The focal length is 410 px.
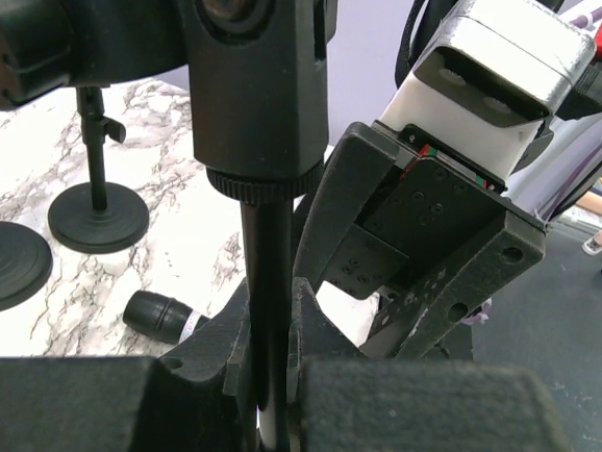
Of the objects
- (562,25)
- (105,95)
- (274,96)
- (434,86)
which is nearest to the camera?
(274,96)

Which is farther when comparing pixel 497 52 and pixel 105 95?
pixel 105 95

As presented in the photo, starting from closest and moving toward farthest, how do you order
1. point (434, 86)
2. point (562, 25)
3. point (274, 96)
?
point (274, 96) < point (562, 25) < point (434, 86)

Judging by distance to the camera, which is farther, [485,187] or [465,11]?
[485,187]

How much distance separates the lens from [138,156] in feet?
1.969

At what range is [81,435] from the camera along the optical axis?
30mm

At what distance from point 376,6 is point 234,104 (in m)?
0.671

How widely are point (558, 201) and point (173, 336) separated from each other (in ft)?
2.368

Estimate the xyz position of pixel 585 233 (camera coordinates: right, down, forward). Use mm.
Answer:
(569, 16, 814)

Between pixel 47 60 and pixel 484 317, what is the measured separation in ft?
1.972

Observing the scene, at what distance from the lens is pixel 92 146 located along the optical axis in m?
0.417

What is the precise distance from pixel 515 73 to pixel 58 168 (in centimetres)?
57.2

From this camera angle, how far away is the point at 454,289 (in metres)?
0.165

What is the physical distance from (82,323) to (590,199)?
972 mm

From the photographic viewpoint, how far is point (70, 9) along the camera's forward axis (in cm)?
5.6

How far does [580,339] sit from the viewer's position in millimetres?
597

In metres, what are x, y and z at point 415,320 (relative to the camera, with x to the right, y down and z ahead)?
(0.049, 0.040, 0.174)

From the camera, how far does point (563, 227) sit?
806 millimetres

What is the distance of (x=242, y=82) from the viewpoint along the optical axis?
0.060m

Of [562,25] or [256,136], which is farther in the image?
[562,25]

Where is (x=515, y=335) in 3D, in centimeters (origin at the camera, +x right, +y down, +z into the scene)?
(29.7, 15.3, 56.2)

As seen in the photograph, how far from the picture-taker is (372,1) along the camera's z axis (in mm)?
634

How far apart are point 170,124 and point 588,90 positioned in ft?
2.118
